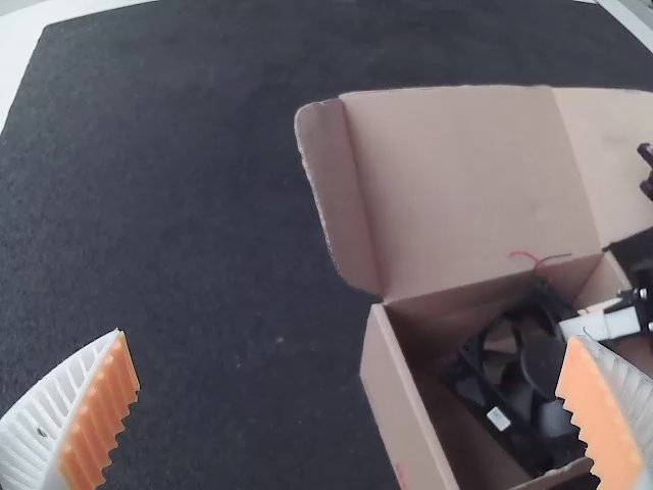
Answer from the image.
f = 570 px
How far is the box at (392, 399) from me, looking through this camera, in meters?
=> 0.312
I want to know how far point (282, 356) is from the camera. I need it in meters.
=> 0.386
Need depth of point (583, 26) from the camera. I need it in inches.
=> 31.4
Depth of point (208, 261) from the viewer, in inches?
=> 17.0
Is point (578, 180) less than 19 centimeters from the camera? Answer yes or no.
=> no
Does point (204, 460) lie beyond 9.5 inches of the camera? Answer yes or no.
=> yes
